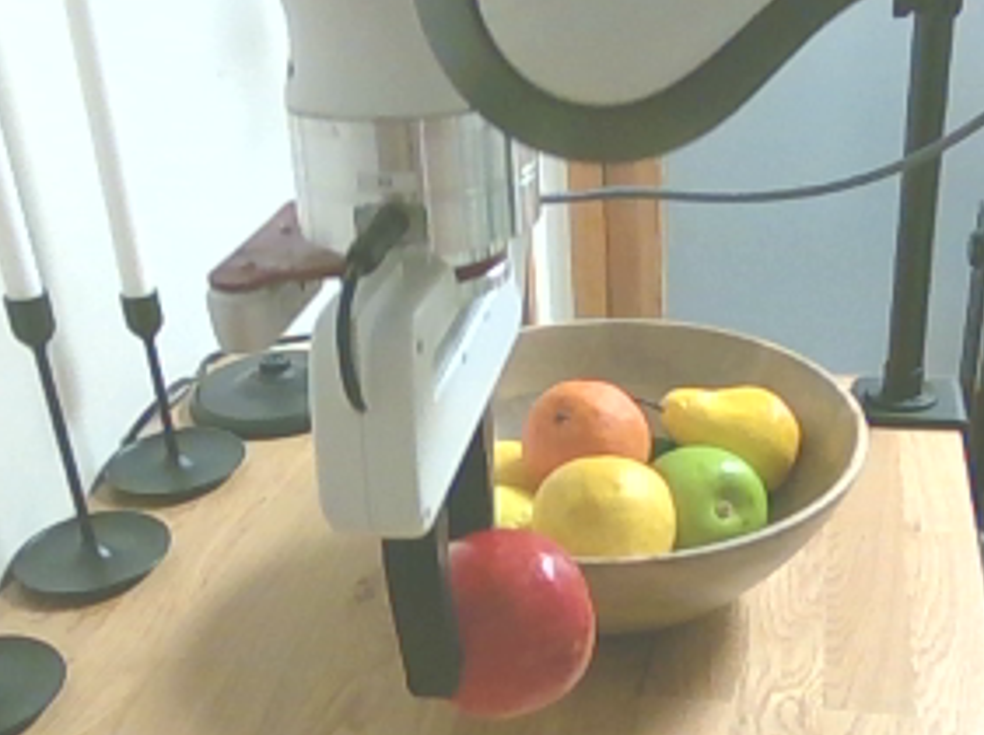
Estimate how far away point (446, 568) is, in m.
0.516
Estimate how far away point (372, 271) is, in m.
0.426
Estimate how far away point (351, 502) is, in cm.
44.5
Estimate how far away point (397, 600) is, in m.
0.526
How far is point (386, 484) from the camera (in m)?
0.440
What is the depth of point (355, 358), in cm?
42.0
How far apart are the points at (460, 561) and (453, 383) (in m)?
0.138
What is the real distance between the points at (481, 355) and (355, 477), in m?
0.109
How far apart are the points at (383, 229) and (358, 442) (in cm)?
7.1
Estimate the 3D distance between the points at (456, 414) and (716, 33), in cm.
19.1
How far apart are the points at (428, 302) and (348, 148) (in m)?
0.058
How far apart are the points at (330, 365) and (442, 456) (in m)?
0.060
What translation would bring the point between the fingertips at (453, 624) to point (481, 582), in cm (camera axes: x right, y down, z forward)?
1.2, -1.6, 2.5
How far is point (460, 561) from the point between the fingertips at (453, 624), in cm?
3.4
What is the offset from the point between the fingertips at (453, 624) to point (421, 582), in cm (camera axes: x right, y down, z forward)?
-1.0, -2.2, -6.4
